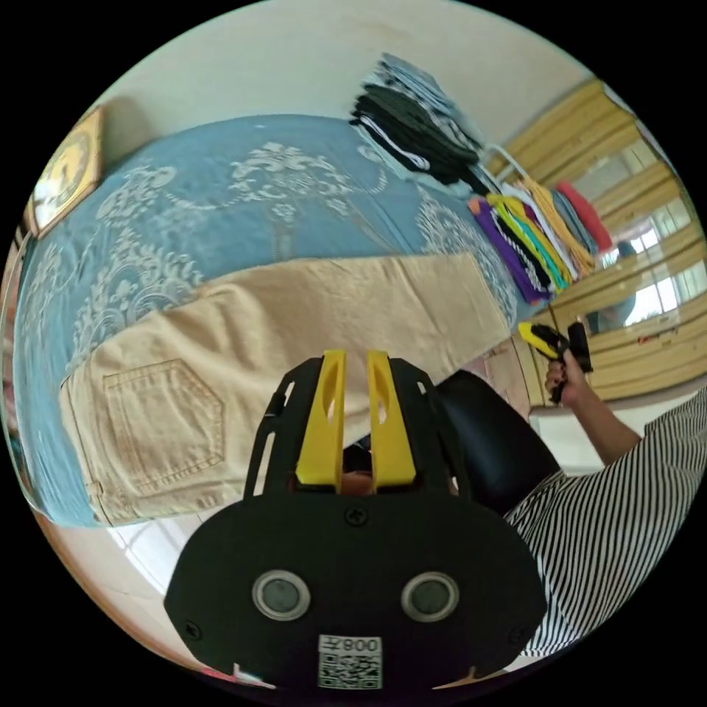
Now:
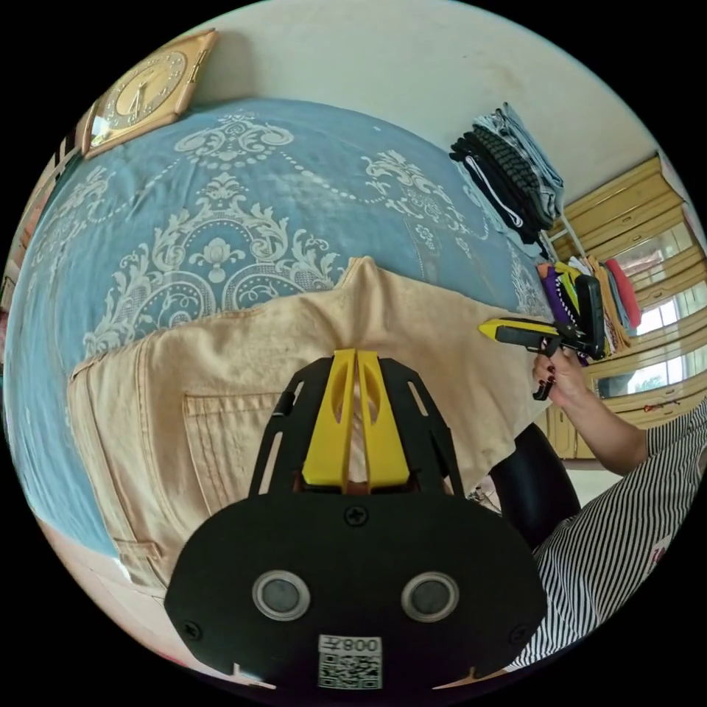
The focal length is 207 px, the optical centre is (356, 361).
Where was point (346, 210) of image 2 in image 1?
[206, 221]
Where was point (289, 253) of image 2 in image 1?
[162, 274]
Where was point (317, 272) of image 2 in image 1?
[179, 280]
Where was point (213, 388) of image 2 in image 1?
[115, 370]
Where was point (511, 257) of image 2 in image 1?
[421, 201]
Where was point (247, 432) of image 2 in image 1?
[131, 393]
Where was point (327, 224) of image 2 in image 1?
[188, 240]
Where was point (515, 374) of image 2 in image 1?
[406, 316]
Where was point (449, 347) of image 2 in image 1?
[290, 306]
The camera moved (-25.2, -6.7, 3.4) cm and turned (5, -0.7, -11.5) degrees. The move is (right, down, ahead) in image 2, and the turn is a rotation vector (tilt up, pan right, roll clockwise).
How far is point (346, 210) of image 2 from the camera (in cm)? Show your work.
Same point in image 1: (206, 221)
Lens distortion: too large to triangulate
Estimated depth ≈ 33.0 cm
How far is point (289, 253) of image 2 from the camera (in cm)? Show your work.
Same point in image 1: (162, 274)
Lens distortion: too large to triangulate
Estimated depth ≈ 27.4 cm
